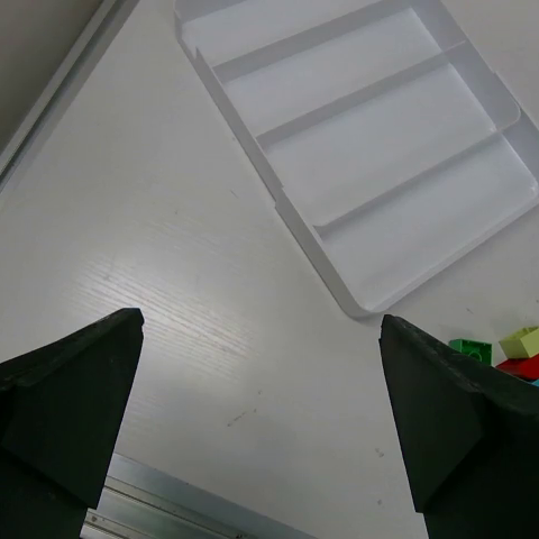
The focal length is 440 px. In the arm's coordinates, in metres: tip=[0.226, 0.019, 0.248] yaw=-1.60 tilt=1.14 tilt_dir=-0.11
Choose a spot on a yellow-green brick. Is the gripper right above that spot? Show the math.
Yellow-green brick: at (529, 341)
Going straight down, the gripper lands at: (221, 362)
Offset right in the image ≈ 0.275 m
Offset up in the image ≈ 0.021 m
Image right, in the arm's axes = (cos(yaw), sin(yaw)) = (cos(-1.60), sin(-1.60)) = (-0.029, -1.000)
Image up, in the arm's axes = (-sin(yaw), cos(yaw)) = (1.000, -0.029)
Move = offset right × image right + offset up × image up = 0.275 × (-0.029, -1.000) + 0.021 × (1.000, -0.029) = (0.013, -0.276) m
New position = tip + move = (0.226, 0.019) + (0.013, -0.276) = (0.239, -0.257) m
Length of the move = √(0.013² + (-0.276)²) = 0.276 m
Lined up (within 0.02 m)? 0.276 ≥ 0.02, so no
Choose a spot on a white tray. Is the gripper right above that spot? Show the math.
White tray: at (394, 152)
Going straight down, the gripper lands at: (221, 362)
Offset right in the image ≈ 0.166 m
Offset up in the image ≈ 0.212 m
Image right, in the arm's axes = (cos(yaw), sin(yaw)) = (cos(-1.60), sin(-1.60)) = (-0.029, -1.000)
Image up, in the arm's axes = (-sin(yaw), cos(yaw)) = (1.000, -0.029)
Move = offset right × image right + offset up × image up = 0.166 × (-0.029, -1.000) + 0.212 × (1.000, -0.029) = (0.207, -0.172) m
New position = tip + move = (0.226, 0.019) + (0.207, -0.172) = (0.433, -0.153) m
Length of the move = √(0.207² + (-0.172)²) = 0.269 m
Lined up (within 0.02 m)? 0.269 ≥ 0.02, so no
